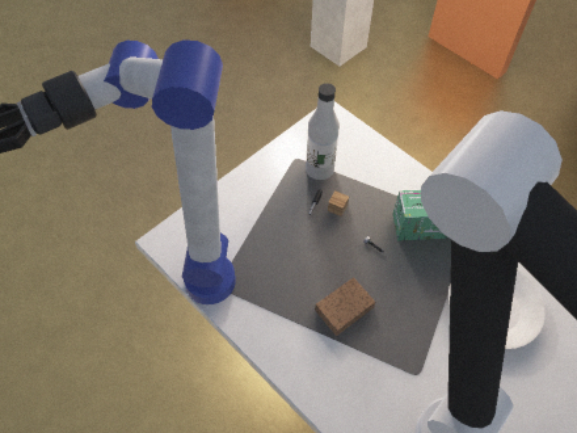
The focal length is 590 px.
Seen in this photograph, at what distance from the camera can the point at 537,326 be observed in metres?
1.024

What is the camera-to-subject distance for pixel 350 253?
1118 millimetres

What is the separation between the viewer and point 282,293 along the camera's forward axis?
3.521 feet

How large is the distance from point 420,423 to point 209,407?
0.985 metres

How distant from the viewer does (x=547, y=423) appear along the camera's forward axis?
3.138 feet

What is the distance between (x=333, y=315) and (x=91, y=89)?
1.745ft

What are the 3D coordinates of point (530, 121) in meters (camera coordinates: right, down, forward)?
(0.201, -0.079, 0.481)

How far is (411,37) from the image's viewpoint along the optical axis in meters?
2.674

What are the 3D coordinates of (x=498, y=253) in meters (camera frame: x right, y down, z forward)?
(0.187, 0.033, 0.521)

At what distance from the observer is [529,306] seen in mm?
1053

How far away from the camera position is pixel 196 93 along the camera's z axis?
623 millimetres

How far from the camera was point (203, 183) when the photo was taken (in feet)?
2.574

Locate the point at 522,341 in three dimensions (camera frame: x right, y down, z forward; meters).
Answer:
(0.399, 0.213, 1.008)

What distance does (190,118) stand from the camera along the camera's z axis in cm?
65.7
